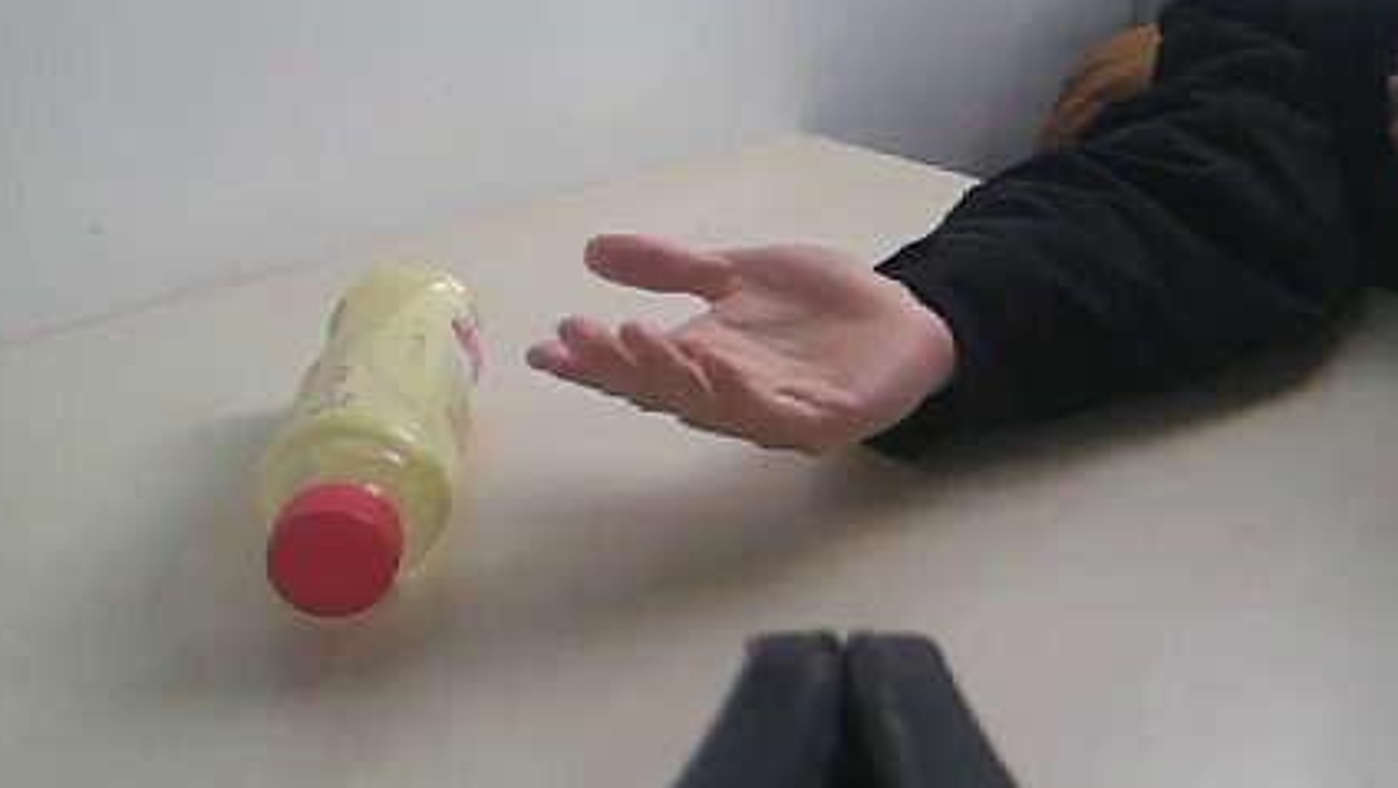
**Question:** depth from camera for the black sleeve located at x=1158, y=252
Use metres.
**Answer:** approx. 0.741 metres

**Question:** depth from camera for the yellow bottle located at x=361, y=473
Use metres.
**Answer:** approx. 0.534 metres

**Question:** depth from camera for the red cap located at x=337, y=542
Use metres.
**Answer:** approx. 0.513 metres

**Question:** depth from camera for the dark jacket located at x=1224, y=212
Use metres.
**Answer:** approx. 0.778 metres

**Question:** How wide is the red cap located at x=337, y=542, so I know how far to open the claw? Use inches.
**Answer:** approx. 1.6 inches

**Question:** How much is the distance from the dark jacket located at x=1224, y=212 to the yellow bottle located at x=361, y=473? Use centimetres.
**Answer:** approx. 43.2 centimetres

